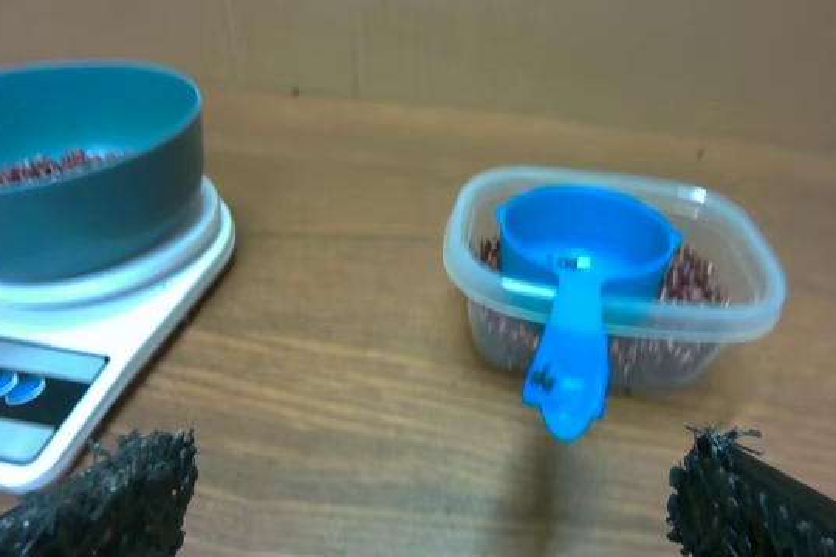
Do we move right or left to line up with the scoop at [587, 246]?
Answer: right
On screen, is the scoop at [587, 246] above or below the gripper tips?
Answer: above
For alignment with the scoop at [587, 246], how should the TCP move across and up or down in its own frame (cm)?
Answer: 8.4 cm to the right; 3.6 cm down
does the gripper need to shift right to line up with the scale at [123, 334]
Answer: no
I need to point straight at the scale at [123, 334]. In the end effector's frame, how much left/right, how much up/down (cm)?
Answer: 16.4 cm to the left; 6.1 cm down
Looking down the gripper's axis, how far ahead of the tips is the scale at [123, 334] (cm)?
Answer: 14.5 cm
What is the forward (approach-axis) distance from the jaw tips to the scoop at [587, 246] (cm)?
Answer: 20.7 cm
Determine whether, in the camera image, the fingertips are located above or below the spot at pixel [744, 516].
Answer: above
